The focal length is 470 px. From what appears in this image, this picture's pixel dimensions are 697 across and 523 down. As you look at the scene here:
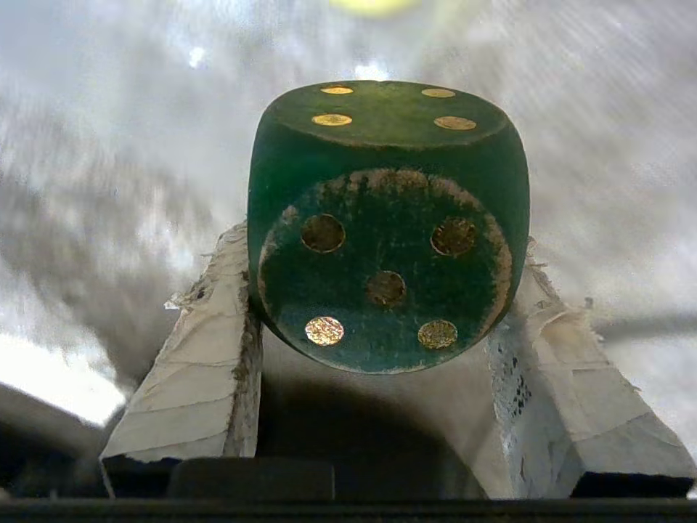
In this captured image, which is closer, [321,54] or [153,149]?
[321,54]

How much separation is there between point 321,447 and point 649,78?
1.386ft

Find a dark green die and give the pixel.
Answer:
[387, 225]

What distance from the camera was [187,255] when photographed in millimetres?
412

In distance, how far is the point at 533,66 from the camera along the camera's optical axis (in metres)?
0.254

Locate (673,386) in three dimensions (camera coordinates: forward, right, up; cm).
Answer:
(40.3, 27.6, -10.7)

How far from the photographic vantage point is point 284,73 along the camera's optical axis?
281 mm

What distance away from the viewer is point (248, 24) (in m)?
0.265

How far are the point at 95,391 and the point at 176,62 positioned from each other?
1.775 ft

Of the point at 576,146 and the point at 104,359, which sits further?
the point at 104,359

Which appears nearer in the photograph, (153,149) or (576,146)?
(576,146)

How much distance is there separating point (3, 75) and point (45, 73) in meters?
0.037

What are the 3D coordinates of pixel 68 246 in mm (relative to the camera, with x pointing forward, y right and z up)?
(436, -271, 14)

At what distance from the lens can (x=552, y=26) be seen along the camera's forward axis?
0.240 meters

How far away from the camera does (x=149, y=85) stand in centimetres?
30.4

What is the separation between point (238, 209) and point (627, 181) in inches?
10.52

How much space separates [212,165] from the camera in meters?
0.339

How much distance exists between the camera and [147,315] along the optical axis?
0.489 metres
